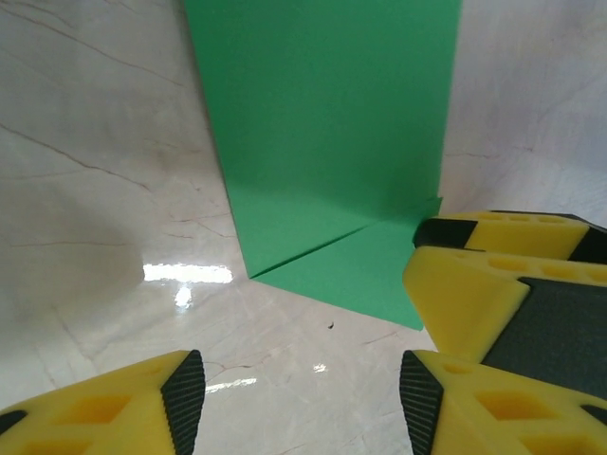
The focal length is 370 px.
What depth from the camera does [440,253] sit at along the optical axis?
0.117 meters

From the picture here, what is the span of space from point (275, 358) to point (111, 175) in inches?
3.87

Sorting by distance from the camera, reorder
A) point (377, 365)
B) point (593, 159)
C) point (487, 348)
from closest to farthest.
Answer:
point (487, 348) < point (377, 365) < point (593, 159)

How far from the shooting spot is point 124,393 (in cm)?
7.0

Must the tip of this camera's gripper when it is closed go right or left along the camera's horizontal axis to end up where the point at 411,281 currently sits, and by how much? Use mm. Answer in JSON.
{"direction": "right", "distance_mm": 38}

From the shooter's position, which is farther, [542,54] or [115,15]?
[542,54]

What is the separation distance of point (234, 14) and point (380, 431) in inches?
10.11

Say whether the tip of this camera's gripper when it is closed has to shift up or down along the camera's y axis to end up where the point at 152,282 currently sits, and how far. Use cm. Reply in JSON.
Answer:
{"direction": "up", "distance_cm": 2.0}

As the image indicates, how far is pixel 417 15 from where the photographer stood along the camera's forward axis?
0.407 ft

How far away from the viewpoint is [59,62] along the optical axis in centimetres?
7.5

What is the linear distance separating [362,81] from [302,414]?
0.153m

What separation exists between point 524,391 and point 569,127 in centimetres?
22.8

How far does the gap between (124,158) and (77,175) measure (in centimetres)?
1.1

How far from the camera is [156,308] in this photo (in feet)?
0.362

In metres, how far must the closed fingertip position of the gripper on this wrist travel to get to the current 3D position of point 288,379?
0.078

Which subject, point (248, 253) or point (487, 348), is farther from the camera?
point (248, 253)

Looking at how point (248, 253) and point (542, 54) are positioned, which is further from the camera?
point (542, 54)

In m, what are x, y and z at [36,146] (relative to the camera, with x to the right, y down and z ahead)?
(-0.055, -0.017, 0.078)

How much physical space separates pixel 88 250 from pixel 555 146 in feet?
0.855

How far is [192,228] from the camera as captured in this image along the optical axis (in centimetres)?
10.7

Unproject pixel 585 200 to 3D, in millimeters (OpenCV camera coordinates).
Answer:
(242, -24, 310)

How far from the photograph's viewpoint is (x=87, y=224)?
90mm

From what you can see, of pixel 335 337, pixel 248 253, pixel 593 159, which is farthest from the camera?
pixel 593 159

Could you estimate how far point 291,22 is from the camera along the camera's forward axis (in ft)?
0.326

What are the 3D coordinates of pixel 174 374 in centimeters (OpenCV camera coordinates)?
(-2.5, 3.0, 7.5)

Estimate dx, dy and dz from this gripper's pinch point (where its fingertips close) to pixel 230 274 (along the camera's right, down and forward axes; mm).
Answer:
(-23, -20, 29)

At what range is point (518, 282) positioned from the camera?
0.093 metres
